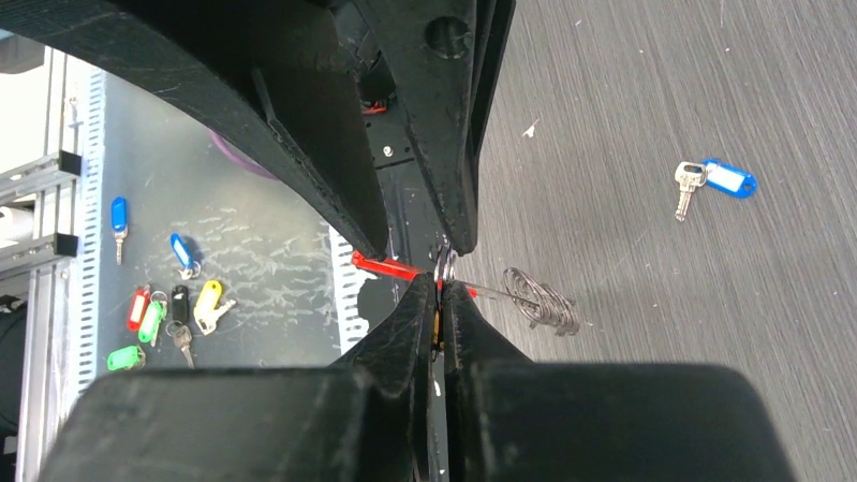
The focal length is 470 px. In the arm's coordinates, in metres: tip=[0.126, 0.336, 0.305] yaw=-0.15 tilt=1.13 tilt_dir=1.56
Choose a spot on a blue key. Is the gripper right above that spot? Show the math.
Blue key: at (730, 180)
Going straight down, the gripper lands at: (531, 323)
Error right in the image ≈ 0.174 m
Error up in the image ≈ 0.116 m
Image right, in the arm's axes = (cos(yaw), sin(yaw)) = (cos(-0.15), sin(-0.15)) = (0.989, -0.149)
Image up, in the arm's axes = (-sin(yaw), cos(yaw)) = (0.149, 0.989)
Move = error right × image right + error up × image up = 0.174 × (0.989, -0.149) + 0.116 × (0.149, 0.989) = (0.189, 0.089) m
Goal = tip + move = (0.126, 0.336) + (0.189, 0.089) = (0.315, 0.425) m
Distance to move = √(0.189² + 0.089²) = 0.209 m
Lined up (within 0.02 m)? 0.209 ≥ 0.02, so no
